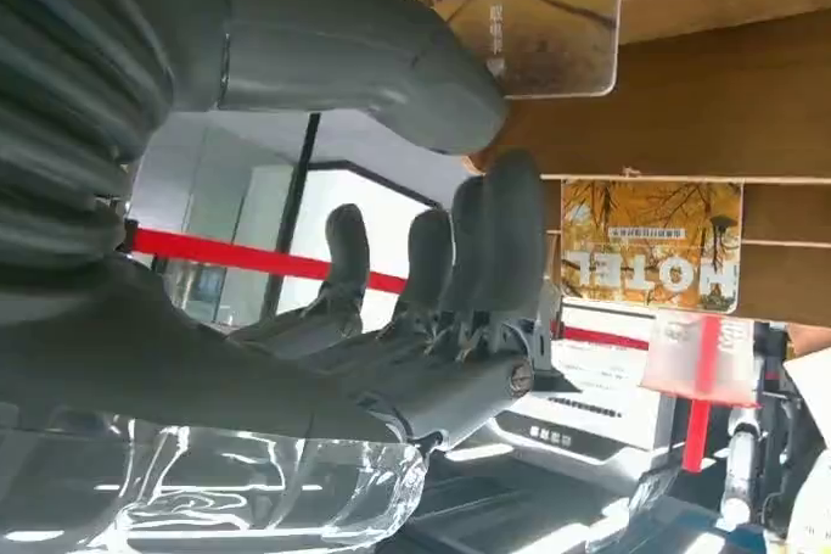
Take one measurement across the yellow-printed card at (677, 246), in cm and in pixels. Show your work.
Physical size ≈ 5.3 cm
Opposite edges: (561, 243), (740, 248)
Size in the image = sqrt((740 - 561)^2 + (248 - 243)^2) = 179 px
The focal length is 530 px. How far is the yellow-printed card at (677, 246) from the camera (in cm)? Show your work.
Distance = focal length * physical size / size in the image = 530 * 5.3 / 179 = 15.7 cm
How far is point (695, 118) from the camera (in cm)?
13.2
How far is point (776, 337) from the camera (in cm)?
186.0
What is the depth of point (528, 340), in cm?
12.8
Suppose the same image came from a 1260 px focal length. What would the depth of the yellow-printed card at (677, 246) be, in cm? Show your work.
Distance = focal length * physical size / size in the image = 1260 * 5.3 / 179 = 37.3 cm
